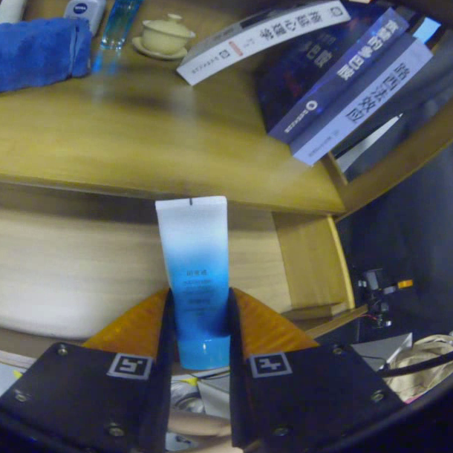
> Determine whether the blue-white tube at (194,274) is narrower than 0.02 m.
no
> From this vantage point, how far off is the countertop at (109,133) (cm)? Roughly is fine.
roughly 20 cm
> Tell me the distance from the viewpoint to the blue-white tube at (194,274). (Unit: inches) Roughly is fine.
roughly 5 in
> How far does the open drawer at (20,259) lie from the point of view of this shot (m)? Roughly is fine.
roughly 0.20 m
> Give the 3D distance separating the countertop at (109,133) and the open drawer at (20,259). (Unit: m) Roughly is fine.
roughly 0.18 m
